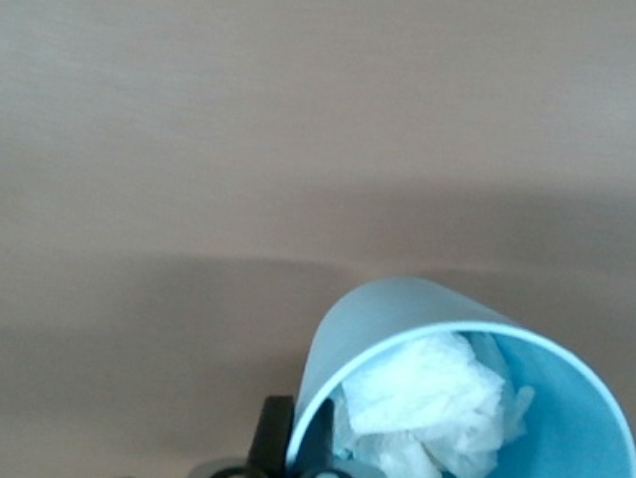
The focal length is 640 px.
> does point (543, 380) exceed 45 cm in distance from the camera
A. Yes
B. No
B. No
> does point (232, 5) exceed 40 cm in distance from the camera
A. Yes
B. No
B. No
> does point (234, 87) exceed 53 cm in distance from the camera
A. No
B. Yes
A. No
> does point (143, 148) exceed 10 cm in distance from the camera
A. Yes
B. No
A. Yes
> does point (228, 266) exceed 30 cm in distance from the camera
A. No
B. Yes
A. No
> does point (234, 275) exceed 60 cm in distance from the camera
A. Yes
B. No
B. No
